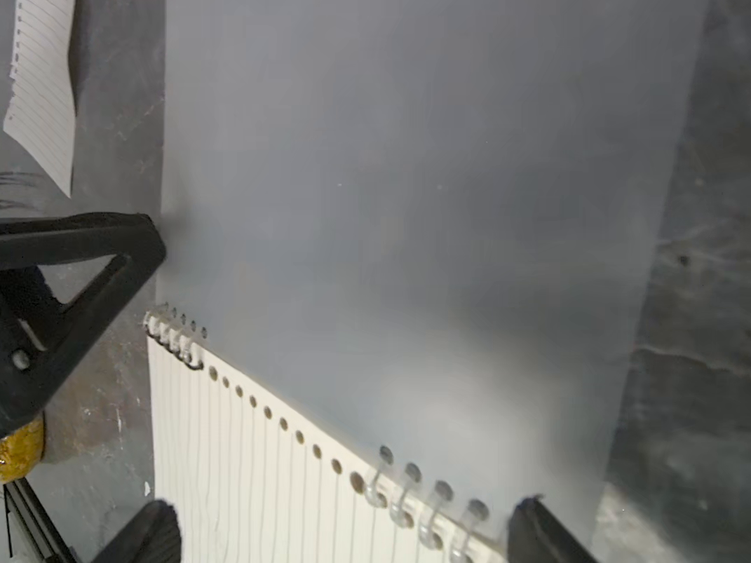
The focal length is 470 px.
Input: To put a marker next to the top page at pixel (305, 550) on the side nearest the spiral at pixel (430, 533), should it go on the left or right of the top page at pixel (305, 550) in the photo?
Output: right
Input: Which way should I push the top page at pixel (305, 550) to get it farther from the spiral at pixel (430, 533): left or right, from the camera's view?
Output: left
